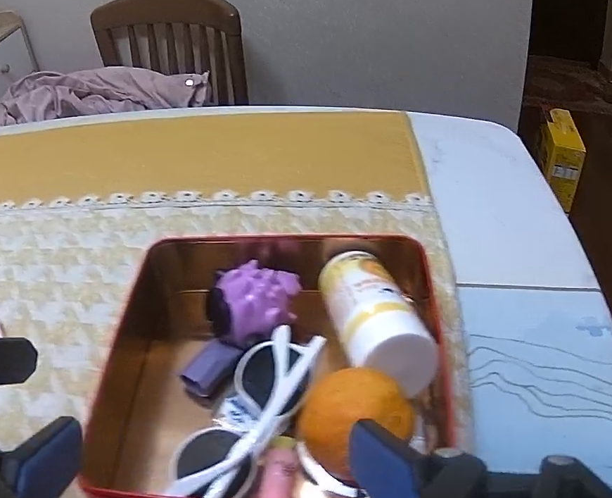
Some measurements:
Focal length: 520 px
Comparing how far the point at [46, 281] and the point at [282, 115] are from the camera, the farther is the point at [282, 115].
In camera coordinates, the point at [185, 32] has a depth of 1135 millimetres.
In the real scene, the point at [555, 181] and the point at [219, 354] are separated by 1423 millimetres, point to point.
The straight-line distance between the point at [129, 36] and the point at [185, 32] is 163 millimetres.
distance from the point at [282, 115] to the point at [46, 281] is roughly 324 millimetres
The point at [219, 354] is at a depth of 317 millimetres.
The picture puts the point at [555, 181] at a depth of 1451 millimetres.
